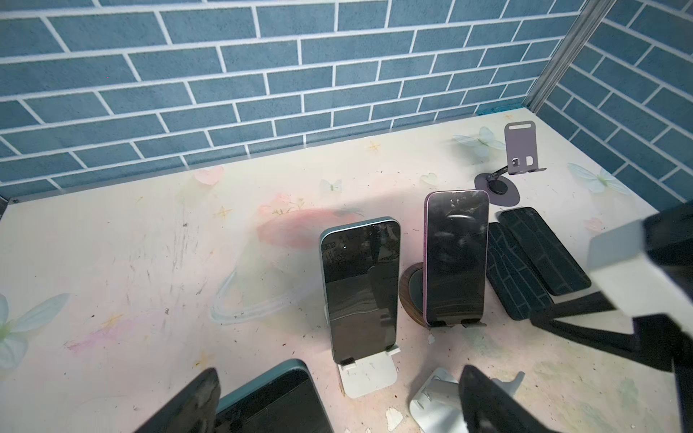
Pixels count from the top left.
Horizontally, relative to the black phone at (564, 277), is the dark phone at (456, 215) left or right in the picture?
Answer: left
Does the width of the dark phone at (456, 215) exceed 4.2 in?
Answer: nope
